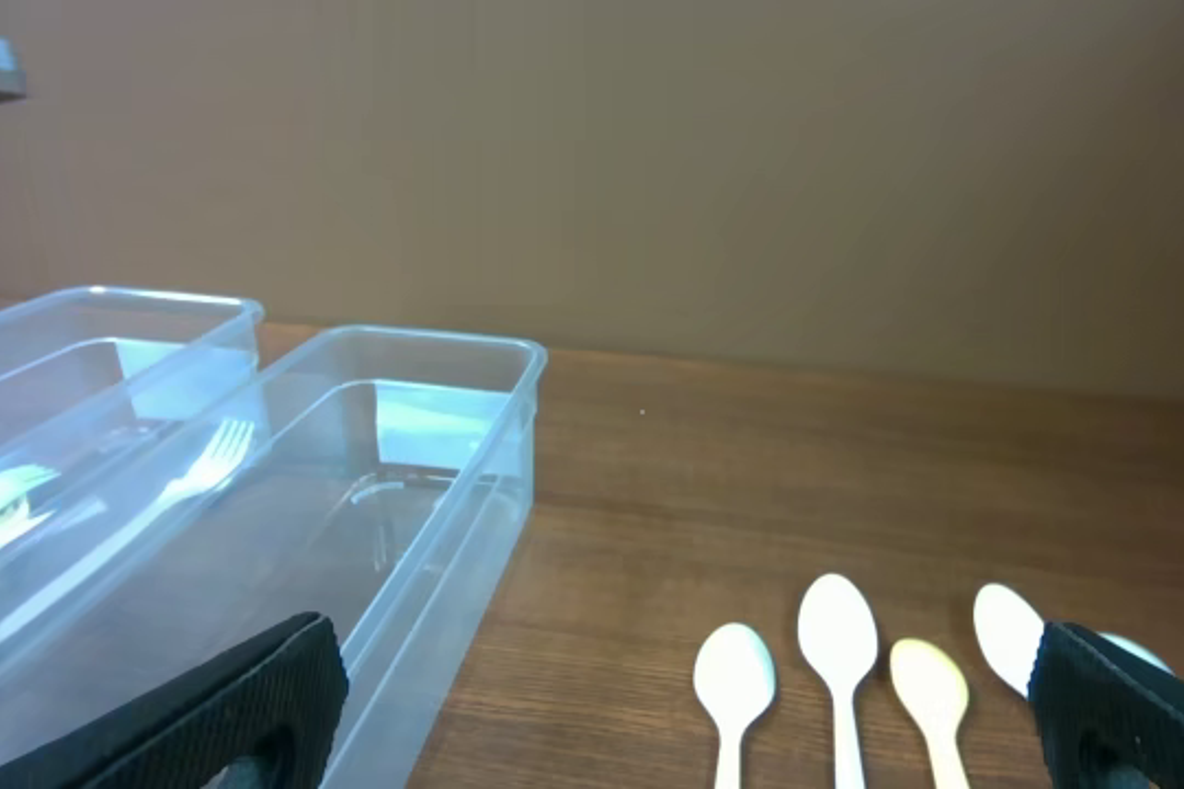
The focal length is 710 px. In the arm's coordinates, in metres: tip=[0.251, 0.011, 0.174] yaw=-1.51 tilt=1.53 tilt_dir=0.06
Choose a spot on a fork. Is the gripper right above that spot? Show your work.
Fork: pixel (226, 448)
Spot straight below the gripper: below the image
Offset right in the image ~ -0.215 m
Offset up in the image ~ 0.221 m
Image right, in the arm's axes = (cos(yaw), sin(yaw)) = (cos(-1.51), sin(-1.51)) = (0.061, -0.998)
Image up, in the arm's axes = (-sin(yaw), cos(yaw)) = (0.998, 0.061)
Move = offset right * image right + offset up * image up = -0.215 * (0.061, -0.998) + 0.221 * (0.998, 0.061) = (0.207, 0.228) m
Goal = tip + move = (0.251, 0.011) + (0.207, 0.228) = (0.458, 0.239) m
Length of the move = sqrt(0.207**2 + 0.228**2) = 0.308 m
Lined up (within 0.02 m)? 0.308 >= 0.02, so no
